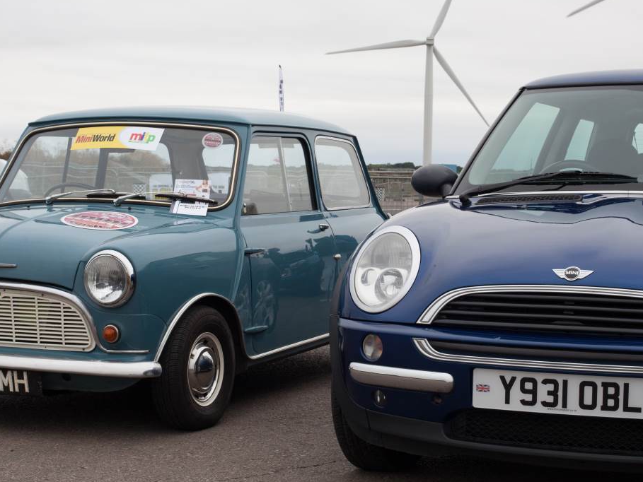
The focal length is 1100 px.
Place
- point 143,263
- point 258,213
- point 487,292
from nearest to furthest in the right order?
point 487,292 → point 143,263 → point 258,213

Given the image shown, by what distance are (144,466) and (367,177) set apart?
3611 millimetres

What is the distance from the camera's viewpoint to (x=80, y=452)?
15.8 feet

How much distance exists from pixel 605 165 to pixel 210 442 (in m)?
2.16

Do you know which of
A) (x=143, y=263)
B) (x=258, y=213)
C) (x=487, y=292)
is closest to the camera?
(x=487, y=292)

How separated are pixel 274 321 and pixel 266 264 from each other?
32 cm

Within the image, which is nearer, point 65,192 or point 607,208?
point 607,208

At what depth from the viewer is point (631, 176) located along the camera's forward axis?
15.0 feet

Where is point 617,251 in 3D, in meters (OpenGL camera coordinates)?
(1.00, -0.04, -3.69)

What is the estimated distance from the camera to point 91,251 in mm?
4986

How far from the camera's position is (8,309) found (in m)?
5.08

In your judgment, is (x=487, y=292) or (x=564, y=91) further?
(x=564, y=91)

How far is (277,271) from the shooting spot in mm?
6033

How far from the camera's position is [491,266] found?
12.4 feet

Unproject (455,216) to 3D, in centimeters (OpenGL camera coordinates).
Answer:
(53, 10, -428)

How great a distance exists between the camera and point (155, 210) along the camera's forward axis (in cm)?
590

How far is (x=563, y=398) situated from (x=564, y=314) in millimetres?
275

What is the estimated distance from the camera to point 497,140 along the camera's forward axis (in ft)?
16.8

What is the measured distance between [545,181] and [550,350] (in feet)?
4.19

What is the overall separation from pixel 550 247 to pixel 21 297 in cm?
251

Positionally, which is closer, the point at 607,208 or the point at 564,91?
the point at 607,208

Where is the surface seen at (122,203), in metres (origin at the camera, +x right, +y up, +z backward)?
(-1.08, 0.21, -6.00)

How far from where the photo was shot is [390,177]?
3282cm
